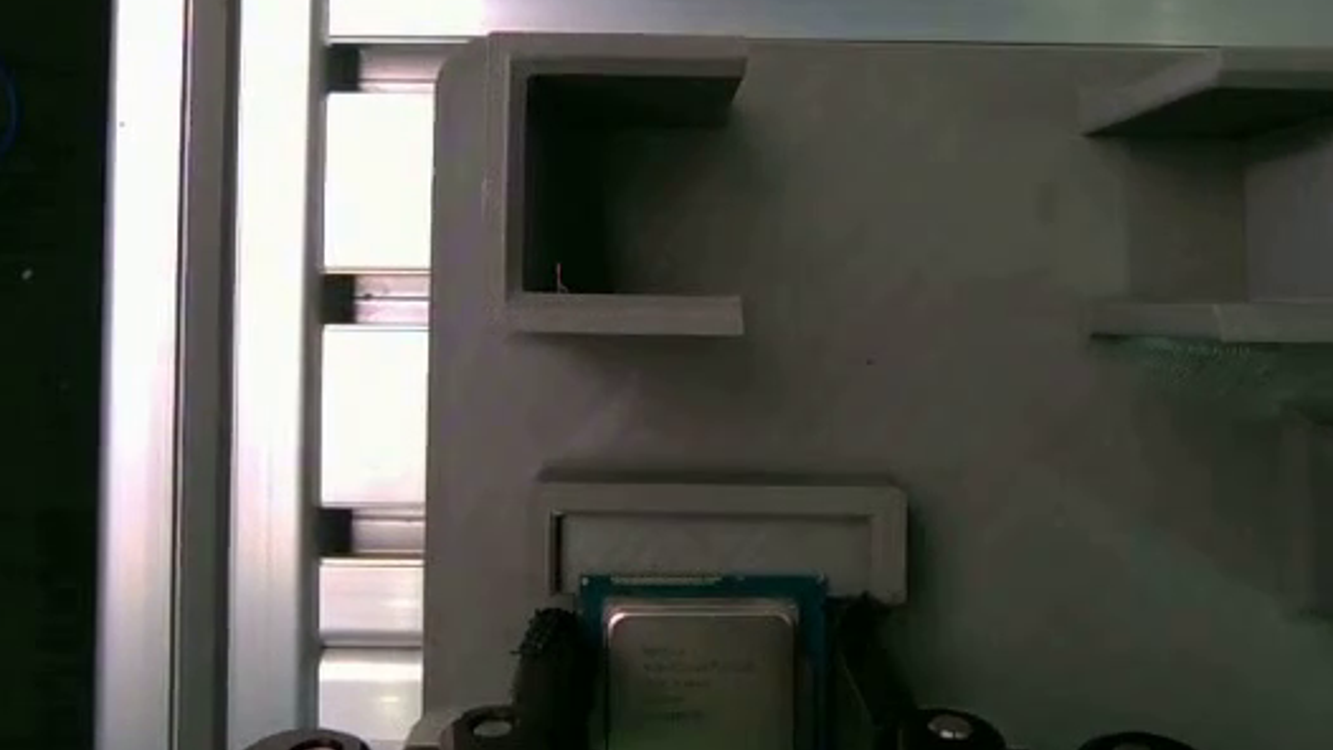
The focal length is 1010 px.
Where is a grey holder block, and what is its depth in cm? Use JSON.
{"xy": [1288, 178], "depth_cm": 15.5}
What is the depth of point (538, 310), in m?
0.128
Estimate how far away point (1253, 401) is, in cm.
16.7
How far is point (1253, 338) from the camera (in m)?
0.129
